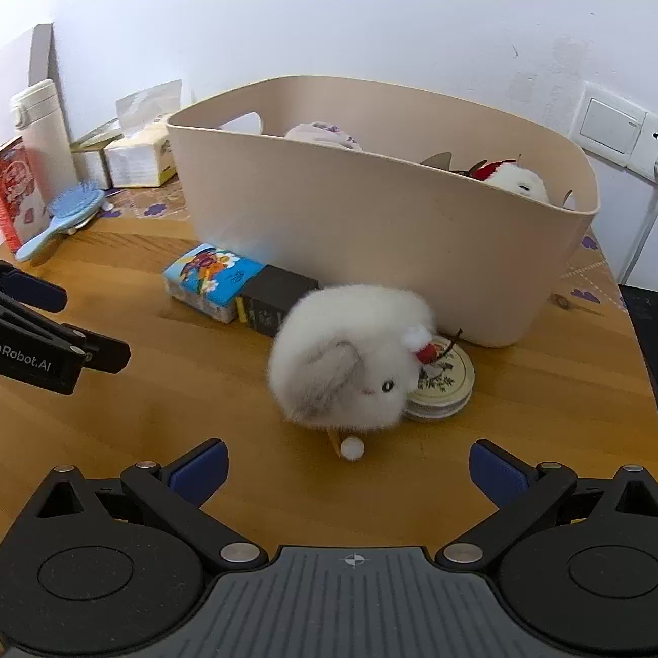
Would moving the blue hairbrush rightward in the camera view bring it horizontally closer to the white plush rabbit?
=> yes
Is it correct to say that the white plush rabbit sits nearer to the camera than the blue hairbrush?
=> yes
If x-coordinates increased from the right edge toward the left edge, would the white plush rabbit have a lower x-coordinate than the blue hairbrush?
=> yes
